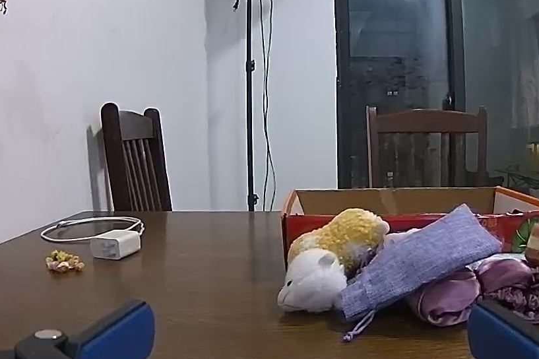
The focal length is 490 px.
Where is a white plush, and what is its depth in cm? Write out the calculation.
Pixel: (316, 278)
Edges: (304, 311), (326, 250)
Size in the image = sqrt((326 - 304)^2 + (311 - 250)^2) = 65 px
Physical size ≈ 5.7 cm
Depth = focal length * physical size / size in the image = 490 * 5.7 / 65 = 43.0 cm
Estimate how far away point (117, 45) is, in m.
1.167
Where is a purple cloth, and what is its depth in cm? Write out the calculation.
Pixel: (455, 242)
Edges: (341, 309), (482, 225)
Size in the image = sqrt((482 - 341)^2 + (309 - 225)^2) = 164 px
Physical size ≈ 13.9 cm
Depth = focal length * physical size / size in the image = 490 * 13.9 / 164 = 41.5 cm
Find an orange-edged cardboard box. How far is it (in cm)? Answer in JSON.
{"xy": [496, 200], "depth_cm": 73.0}
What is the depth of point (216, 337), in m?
0.382
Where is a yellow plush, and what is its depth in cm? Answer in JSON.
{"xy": [353, 233], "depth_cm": 47.4}
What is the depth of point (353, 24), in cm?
231.0
